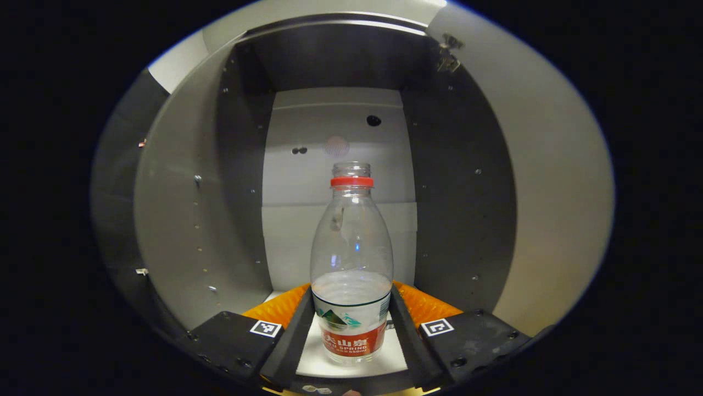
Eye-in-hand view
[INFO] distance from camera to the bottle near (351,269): 9.5 cm
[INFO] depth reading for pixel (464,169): 21.1 cm
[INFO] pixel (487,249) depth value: 15.9 cm
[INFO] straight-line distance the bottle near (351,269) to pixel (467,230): 19.9 cm
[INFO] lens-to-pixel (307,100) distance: 39.1 cm
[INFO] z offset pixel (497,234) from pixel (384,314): 4.4 cm
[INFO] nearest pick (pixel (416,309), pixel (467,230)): pixel (416,309)
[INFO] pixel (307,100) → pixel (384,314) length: 51.3 cm
